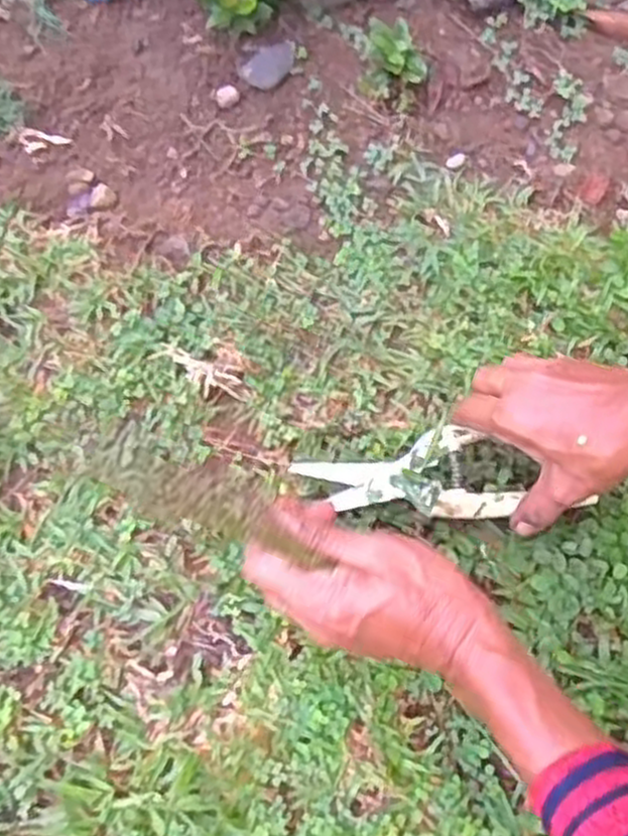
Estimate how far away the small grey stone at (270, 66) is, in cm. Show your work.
Endpoints: (293, 42), (249, 86)
Real size: about 5.2 cm
Size in the image = sqrt((293 - 249)^2 + (86 - 42)^2) = 62 px
Focal length: about 810 px
Depth = focal length * real size / size in the image = 810 * 5.2 / 62 = 67.9 cm
